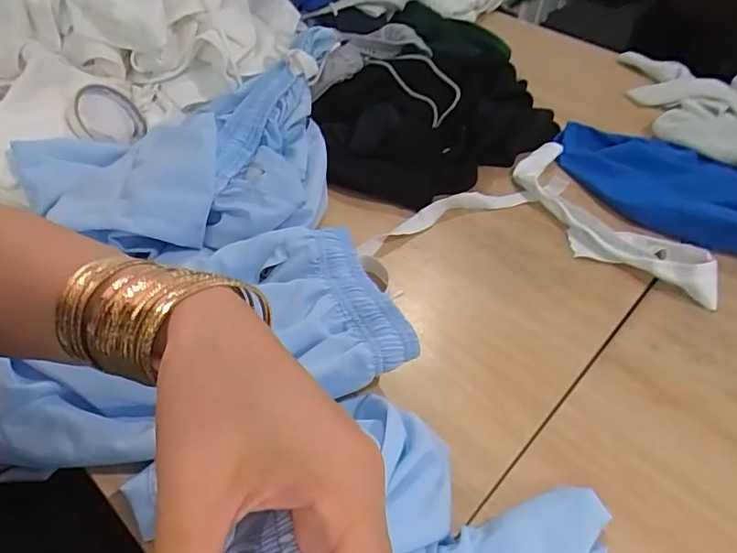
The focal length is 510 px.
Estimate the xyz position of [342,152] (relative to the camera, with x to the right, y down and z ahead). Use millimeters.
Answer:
(-32, -155, 641)

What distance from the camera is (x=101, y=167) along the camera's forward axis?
53.1 centimetres

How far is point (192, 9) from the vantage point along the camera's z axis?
0.641m

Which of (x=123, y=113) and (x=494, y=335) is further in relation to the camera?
(x=123, y=113)

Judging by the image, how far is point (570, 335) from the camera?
487mm

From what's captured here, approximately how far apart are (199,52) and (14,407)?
0.460 meters

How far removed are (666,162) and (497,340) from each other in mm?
420

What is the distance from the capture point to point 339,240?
0.484 meters

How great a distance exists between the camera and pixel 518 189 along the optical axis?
0.658 metres

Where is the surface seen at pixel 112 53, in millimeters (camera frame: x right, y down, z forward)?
(-306, -266, 613)

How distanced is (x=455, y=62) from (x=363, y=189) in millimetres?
275

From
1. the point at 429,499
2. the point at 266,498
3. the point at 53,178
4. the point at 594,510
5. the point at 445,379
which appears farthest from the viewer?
the point at 53,178

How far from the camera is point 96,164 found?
53.3 cm

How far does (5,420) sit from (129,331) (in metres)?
0.230

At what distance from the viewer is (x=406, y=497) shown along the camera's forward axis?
0.288 m

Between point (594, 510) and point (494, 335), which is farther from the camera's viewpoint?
point (494, 335)

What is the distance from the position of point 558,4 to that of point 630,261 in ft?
4.770

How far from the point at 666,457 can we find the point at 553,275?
0.204 metres

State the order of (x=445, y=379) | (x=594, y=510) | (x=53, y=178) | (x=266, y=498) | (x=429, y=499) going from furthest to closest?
(x=53, y=178) > (x=445, y=379) > (x=594, y=510) > (x=429, y=499) > (x=266, y=498)

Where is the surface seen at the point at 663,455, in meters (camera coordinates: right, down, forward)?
(0.235, 0.142, 0.408)

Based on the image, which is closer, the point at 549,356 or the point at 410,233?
the point at 549,356

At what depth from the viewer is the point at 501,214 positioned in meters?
0.620

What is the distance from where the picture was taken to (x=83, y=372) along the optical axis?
35.5cm
